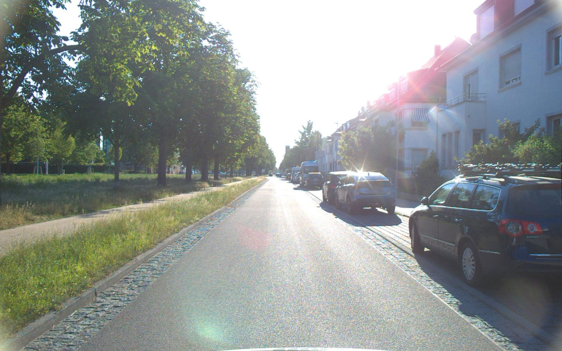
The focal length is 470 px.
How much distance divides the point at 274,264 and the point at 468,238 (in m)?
3.06

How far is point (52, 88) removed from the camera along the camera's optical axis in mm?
14302

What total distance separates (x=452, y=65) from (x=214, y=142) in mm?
29189

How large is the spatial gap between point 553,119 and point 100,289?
1731cm

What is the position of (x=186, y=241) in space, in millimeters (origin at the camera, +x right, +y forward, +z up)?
(-2238, 10712, -1484)

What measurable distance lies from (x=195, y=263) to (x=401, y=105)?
32776 millimetres

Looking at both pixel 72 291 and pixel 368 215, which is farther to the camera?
pixel 368 215

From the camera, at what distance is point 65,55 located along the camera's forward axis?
50.3 feet

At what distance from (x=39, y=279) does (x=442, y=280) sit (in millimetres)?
5485

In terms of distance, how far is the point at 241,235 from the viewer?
11431 mm

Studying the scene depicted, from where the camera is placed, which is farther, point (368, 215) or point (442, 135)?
point (442, 135)

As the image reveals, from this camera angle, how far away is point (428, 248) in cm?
874

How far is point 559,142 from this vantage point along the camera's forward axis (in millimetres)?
12719

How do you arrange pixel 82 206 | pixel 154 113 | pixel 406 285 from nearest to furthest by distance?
pixel 406 285 → pixel 82 206 → pixel 154 113

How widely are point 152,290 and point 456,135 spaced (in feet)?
69.1

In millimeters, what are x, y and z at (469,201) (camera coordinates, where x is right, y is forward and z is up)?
(2730, 7035, -402)

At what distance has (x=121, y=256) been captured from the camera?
24.9ft

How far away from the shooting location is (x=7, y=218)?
11.3 meters

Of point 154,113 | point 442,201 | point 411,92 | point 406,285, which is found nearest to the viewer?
point 406,285

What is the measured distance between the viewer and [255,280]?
22.4 ft

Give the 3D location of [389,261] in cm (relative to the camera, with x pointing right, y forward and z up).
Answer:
(185, 843, -151)

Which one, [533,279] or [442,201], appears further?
[442,201]

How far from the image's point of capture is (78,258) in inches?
295
